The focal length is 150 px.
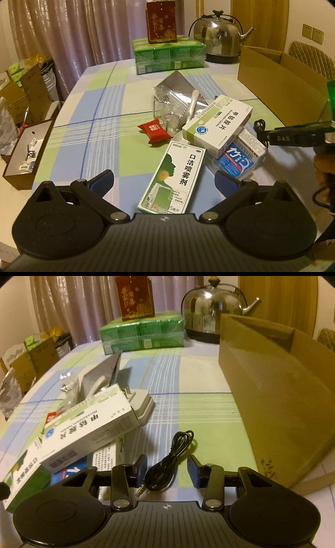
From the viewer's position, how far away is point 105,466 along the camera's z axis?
0.442 feet

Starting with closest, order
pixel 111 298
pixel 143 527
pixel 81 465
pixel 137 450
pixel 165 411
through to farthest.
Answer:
pixel 143 527 < pixel 81 465 < pixel 137 450 < pixel 165 411 < pixel 111 298

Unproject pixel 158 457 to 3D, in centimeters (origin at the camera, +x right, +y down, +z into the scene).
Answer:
(-0.9, 4.3, 18.3)

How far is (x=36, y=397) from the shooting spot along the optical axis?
0.320 metres

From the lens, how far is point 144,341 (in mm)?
420

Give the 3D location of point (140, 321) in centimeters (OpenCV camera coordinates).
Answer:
(-7.7, -29.2, 38.7)

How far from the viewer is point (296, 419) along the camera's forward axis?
0.286 ft

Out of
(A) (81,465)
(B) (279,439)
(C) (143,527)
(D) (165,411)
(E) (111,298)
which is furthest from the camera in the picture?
(E) (111,298)

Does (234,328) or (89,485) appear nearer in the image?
(89,485)

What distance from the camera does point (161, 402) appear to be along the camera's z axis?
0.258 meters

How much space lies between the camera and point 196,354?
39.3cm

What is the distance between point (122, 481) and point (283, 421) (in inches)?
5.05

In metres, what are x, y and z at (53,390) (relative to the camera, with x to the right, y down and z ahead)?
(-0.298, -0.081, 0.330)

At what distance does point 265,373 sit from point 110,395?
6.66 inches

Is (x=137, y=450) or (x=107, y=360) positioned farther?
(x=107, y=360)

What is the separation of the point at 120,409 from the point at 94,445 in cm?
4.4

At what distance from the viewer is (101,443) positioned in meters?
0.147

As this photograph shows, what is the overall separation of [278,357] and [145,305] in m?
0.442

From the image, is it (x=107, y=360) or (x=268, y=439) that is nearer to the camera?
(x=268, y=439)

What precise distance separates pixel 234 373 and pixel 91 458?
0.242 metres

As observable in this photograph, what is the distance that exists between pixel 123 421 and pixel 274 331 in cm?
37.8

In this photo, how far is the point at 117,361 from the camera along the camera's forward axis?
28.6 cm

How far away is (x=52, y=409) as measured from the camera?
0.272 m
